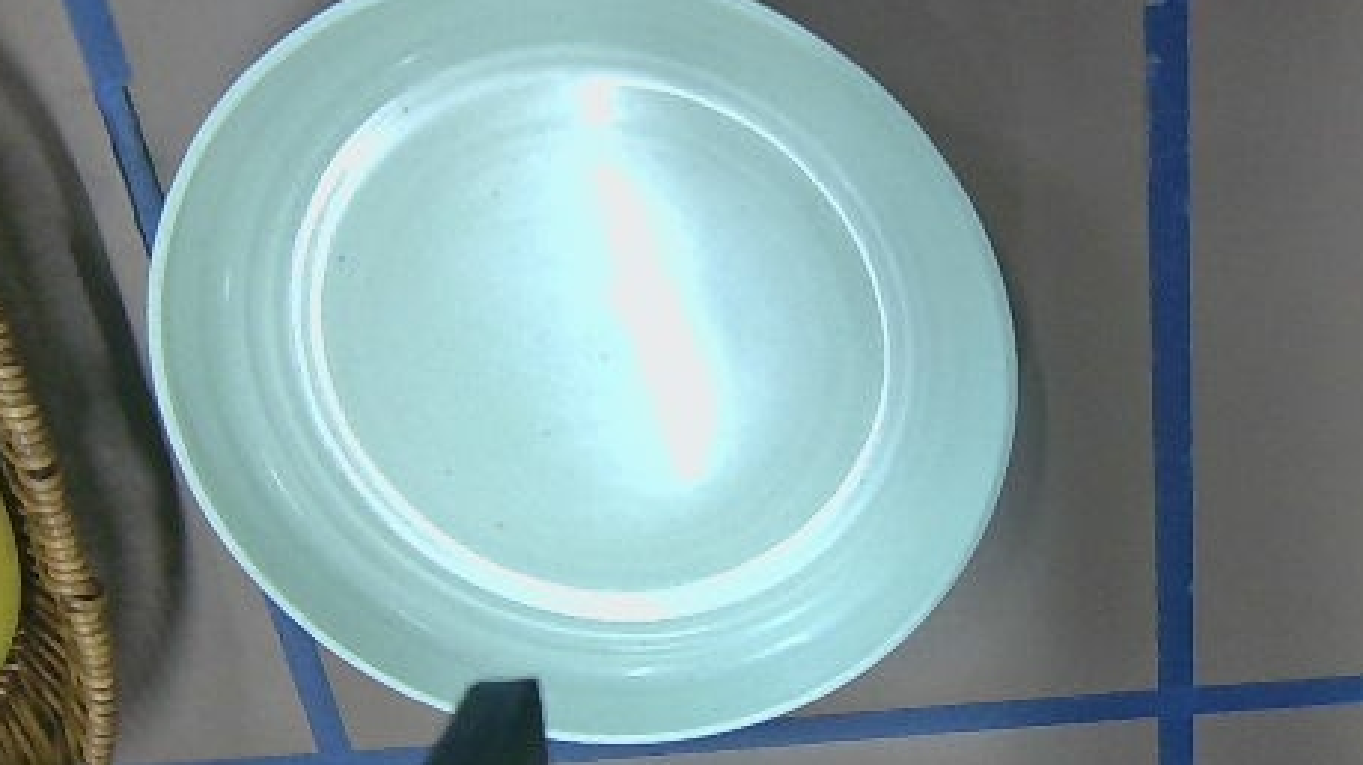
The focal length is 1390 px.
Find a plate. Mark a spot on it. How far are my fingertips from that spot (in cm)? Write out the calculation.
Where the fingertips would meet: at (959, 707), depth ≈ 15.9 cm
Plate: at (581, 334), depth ≈ 33.2 cm
Forward = object depth - fingertip depth = 33.2 - 15.9 = 17.3 cm
Right of the fingertips ≈ -7.8 cm
Down from the fingertips ≈ -4.7 cm
Distance = √(forward² + right² + down²) = √(17.3² + (-7.8)² + (-4.7)²) = 19.6 cm
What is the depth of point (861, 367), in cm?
33.2
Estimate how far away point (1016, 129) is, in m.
0.315
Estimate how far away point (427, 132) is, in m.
0.309
